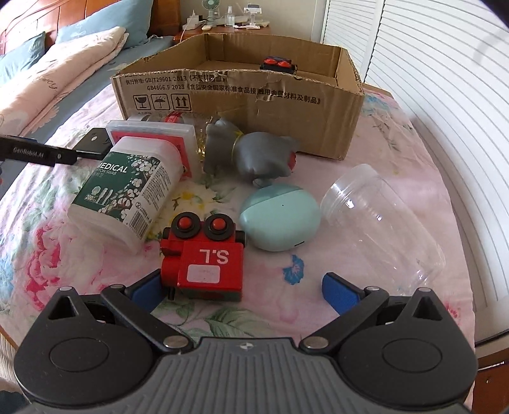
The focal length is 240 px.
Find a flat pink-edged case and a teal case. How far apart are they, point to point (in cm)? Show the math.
Flat pink-edged case: pixel (153, 134), depth ≈ 16.9 cm
Teal case: pixel (280, 217), depth ≈ 15.7 cm
Gap in the image plane ≈ 11.6 cm
Depth gap = 16.9 − 15.7 = 1.2 cm
Total distance = √(gap in the image plane² + depth gap²) = √(11.6² + 1.2²) = 11.7 cm
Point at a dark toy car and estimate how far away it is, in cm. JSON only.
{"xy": [278, 65], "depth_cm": 28.8}
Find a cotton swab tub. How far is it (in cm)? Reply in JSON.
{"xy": [127, 188], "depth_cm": 14.3}
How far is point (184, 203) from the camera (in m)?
0.187
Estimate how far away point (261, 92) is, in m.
0.179
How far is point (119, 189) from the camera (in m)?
0.142
